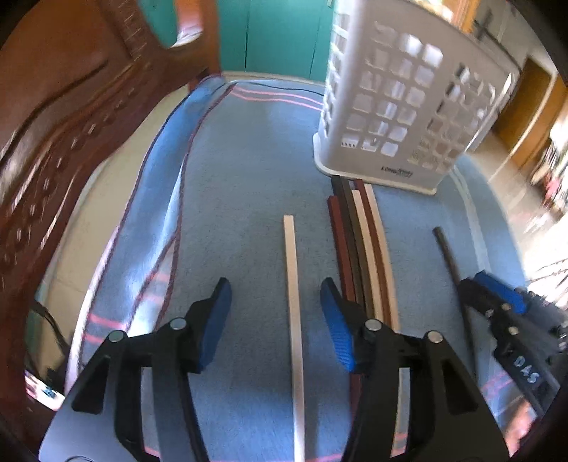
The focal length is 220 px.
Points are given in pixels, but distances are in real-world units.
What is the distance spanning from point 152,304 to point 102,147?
0.092 meters

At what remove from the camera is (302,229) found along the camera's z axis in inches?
5.61

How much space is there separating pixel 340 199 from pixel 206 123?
13.1 cm

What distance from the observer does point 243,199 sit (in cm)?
14.7

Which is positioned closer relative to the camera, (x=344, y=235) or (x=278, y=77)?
(x=344, y=235)

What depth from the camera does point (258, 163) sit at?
0.542 ft

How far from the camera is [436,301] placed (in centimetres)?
12.1

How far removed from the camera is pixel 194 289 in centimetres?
11.4

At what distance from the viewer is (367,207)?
0.156m

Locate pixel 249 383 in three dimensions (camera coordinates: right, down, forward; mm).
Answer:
(-13, 79, 92)

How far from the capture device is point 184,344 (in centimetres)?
6.7

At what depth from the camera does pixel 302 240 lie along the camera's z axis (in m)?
0.138

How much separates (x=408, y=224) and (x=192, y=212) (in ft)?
0.537

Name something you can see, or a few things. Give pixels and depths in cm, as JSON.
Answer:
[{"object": "blue towel", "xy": [241, 185], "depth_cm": 15.2}, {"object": "cream chopstick", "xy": [293, 284], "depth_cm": 12.2}, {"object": "white perforated utensil holder", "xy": [391, 107], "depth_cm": 11.1}]

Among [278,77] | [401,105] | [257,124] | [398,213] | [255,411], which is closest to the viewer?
[255,411]

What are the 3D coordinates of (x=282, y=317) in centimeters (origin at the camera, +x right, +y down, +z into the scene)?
(0.4, 4.8, 11.2)

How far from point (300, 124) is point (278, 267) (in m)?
0.148
